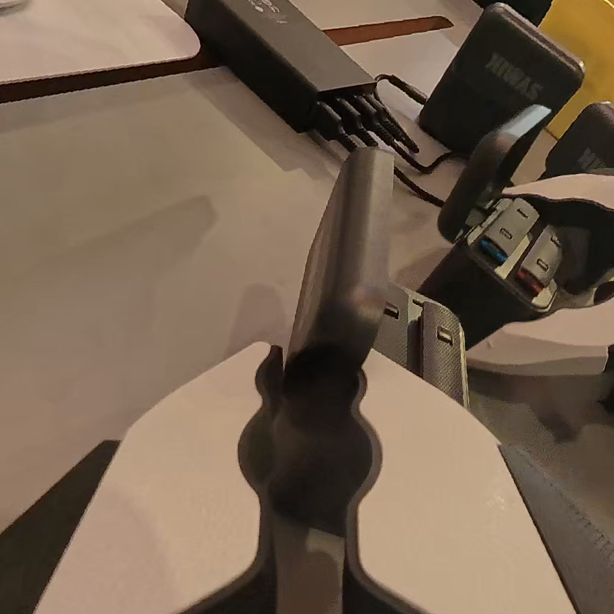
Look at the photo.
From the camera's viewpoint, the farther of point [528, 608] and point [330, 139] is point [330, 139].
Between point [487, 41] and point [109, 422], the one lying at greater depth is point [487, 41].
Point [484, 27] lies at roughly 14.2 inches from the camera.
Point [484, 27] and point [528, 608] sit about 14.5 inches from each other.
